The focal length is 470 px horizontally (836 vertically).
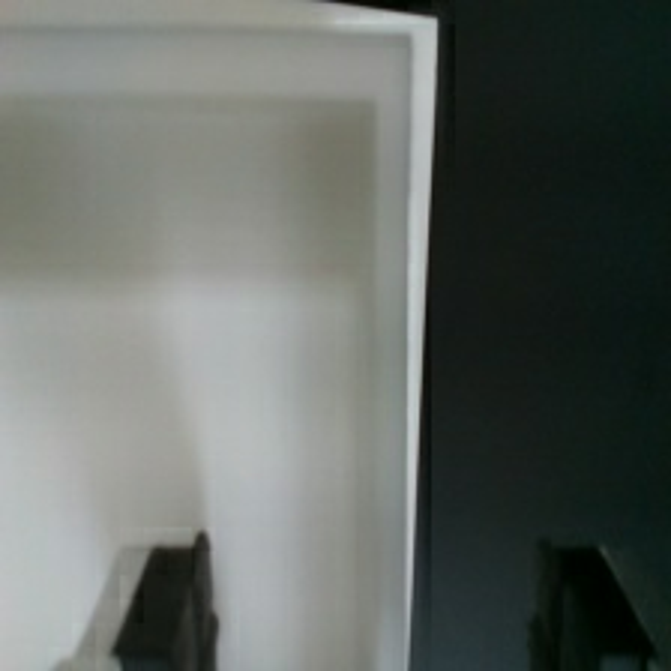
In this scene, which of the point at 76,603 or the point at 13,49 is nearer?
the point at 13,49

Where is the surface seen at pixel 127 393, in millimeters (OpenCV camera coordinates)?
(-77, 13, 172)

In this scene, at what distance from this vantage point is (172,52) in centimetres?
16.0

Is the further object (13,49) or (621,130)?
(621,130)

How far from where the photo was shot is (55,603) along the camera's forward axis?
0.178 m

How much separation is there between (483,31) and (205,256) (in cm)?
11.0

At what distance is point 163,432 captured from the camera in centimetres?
17.4

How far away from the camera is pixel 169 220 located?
167mm

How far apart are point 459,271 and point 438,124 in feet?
0.103

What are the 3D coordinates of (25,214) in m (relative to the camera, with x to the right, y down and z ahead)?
(-0.109, -0.023, 0.165)

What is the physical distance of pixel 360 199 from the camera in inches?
6.65

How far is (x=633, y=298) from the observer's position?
18.3cm

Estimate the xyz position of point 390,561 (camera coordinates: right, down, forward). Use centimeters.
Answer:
(2.0, 5.1, 18.4)

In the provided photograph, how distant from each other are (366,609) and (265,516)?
0.147ft

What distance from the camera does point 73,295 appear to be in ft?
0.551

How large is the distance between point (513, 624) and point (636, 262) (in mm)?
93

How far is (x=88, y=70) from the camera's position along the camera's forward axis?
0.523 ft

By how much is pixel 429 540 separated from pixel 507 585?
0.034 meters

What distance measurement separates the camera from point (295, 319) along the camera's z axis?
17.3 centimetres

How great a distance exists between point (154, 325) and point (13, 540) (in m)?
0.071
